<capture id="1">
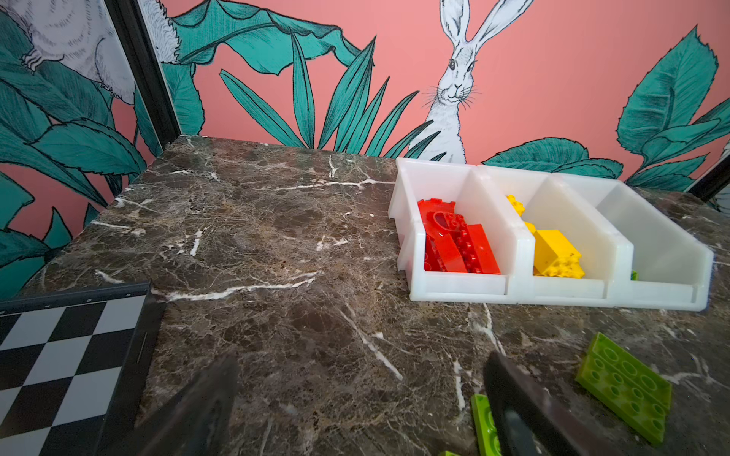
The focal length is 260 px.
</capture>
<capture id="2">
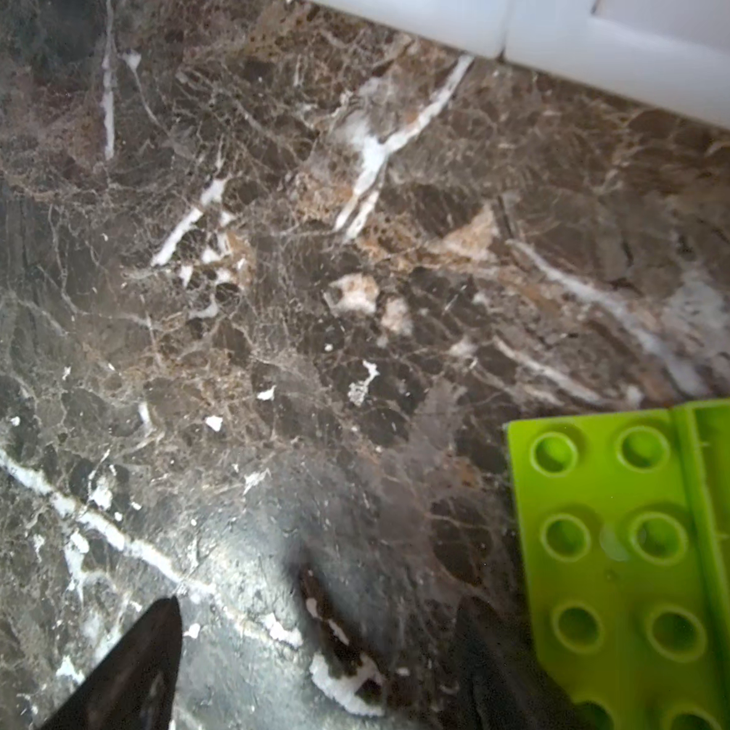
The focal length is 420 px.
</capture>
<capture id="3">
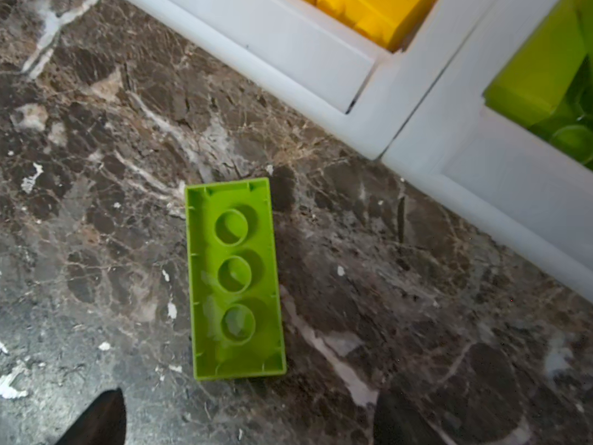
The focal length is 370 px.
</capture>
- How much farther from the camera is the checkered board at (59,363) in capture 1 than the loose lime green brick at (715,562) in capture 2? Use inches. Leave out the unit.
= 4.0
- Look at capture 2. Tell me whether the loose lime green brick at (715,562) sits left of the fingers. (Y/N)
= N.
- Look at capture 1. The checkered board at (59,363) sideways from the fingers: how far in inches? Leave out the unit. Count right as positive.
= -8.2
